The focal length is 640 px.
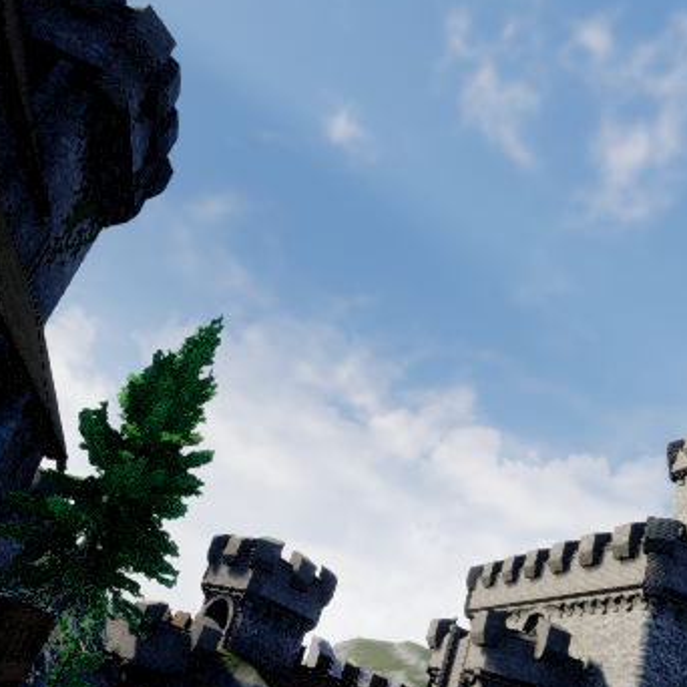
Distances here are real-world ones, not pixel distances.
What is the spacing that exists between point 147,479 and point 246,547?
2336 cm

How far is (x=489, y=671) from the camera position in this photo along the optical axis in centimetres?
3282

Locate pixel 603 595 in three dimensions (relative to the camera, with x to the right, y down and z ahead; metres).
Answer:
(14.05, 13.87, 33.55)

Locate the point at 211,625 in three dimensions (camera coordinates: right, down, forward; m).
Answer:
(-7.32, 15.82, 33.12)

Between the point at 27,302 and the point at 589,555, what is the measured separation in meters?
31.9

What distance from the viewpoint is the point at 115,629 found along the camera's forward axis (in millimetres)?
34859

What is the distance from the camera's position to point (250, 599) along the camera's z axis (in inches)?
1394

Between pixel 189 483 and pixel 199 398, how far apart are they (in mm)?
2989

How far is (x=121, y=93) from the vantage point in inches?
899

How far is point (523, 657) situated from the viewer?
3255 cm

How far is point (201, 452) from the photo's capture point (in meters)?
19.1

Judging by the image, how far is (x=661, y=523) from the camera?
31.9 meters

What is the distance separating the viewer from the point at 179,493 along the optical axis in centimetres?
1911

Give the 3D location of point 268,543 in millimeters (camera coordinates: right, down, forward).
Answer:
(-4531, 12178, 36691)

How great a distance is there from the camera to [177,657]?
106ft

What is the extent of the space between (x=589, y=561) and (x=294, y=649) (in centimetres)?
1829
